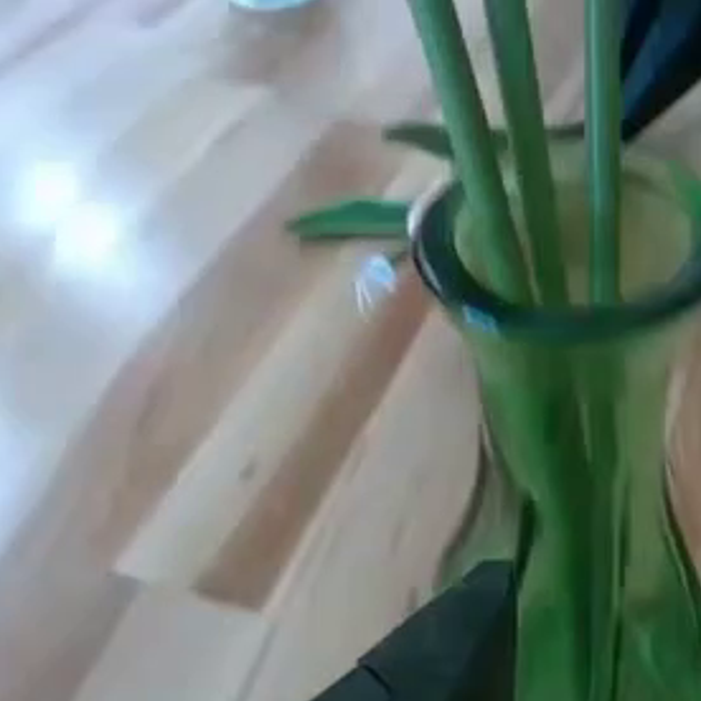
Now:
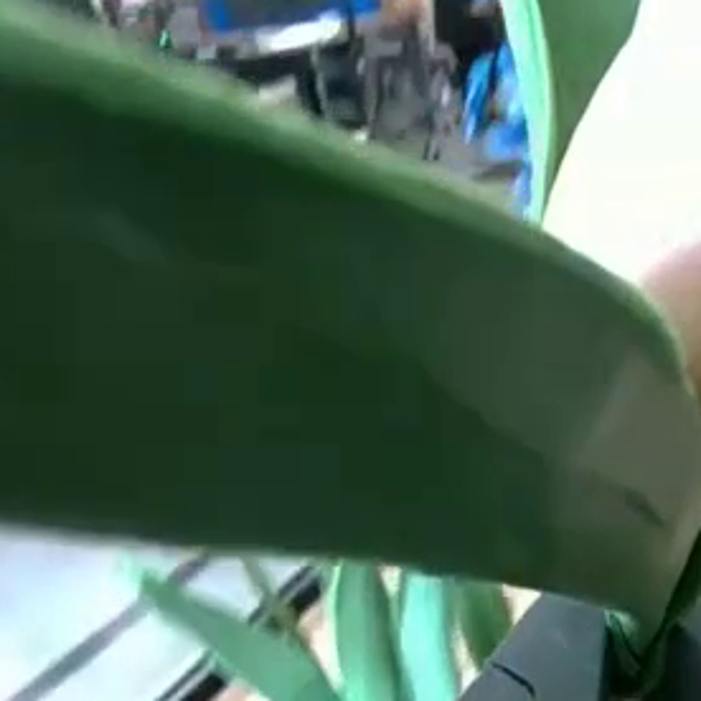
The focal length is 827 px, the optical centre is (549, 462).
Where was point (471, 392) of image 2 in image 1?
out of view
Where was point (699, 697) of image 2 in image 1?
on the gripper
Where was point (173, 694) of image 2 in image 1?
out of view
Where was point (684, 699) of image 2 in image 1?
on the gripper
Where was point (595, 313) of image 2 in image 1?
out of view
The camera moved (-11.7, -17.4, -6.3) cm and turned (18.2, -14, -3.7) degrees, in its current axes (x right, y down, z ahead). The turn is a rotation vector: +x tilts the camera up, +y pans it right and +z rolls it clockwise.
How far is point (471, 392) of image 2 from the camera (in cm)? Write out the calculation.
Match in image 1: out of view, so can't triangulate
Depth ≈ 6.0 cm
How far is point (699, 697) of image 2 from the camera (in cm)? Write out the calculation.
Match in image 1: it moves with the camera, so can't triangulate
Depth ≈ 7.2 cm
